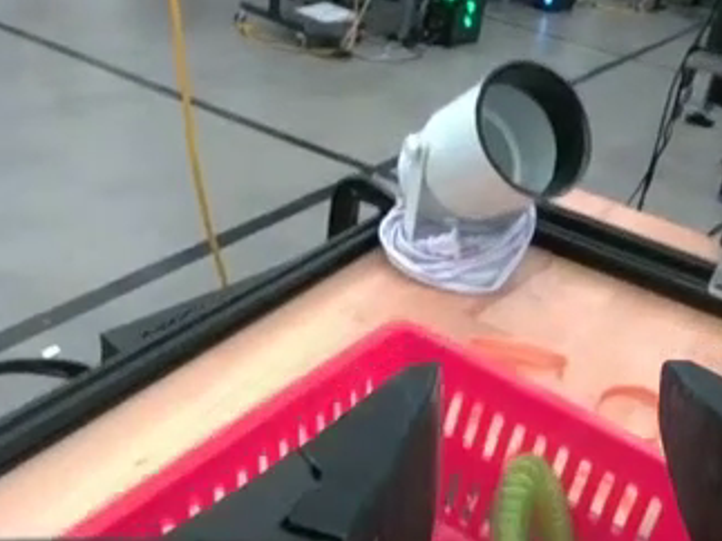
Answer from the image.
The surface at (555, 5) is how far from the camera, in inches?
Approximately 227.6 in.
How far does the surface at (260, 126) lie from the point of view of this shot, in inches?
Somewhere near 129.4 in.
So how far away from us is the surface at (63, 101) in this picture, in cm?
Roughly 329.1 cm.
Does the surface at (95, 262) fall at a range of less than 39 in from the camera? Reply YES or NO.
NO.
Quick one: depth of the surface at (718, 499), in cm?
Somewhere near 8.0 cm.
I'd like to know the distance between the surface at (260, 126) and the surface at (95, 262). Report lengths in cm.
I get 125.8 cm.
